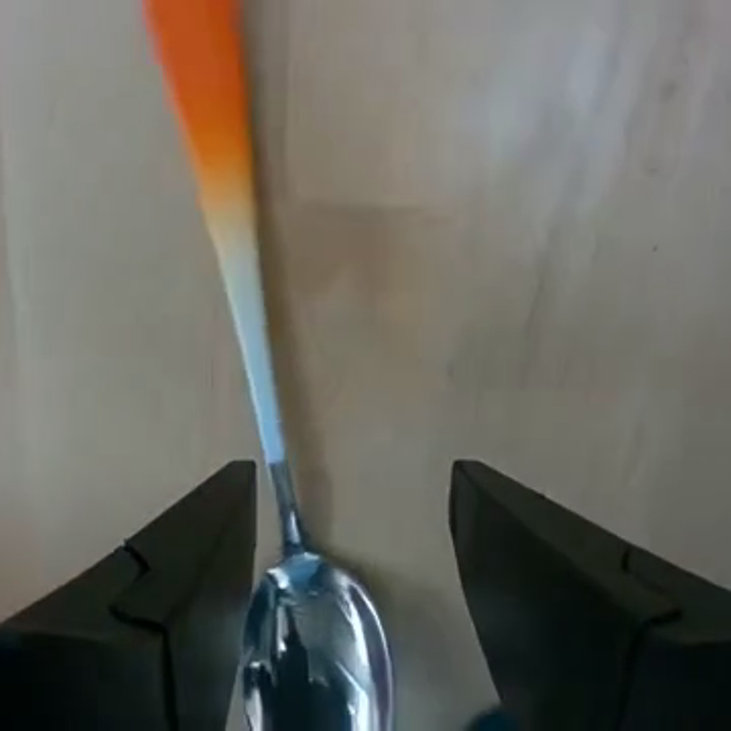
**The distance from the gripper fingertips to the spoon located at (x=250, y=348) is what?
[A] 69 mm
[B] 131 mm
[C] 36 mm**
C

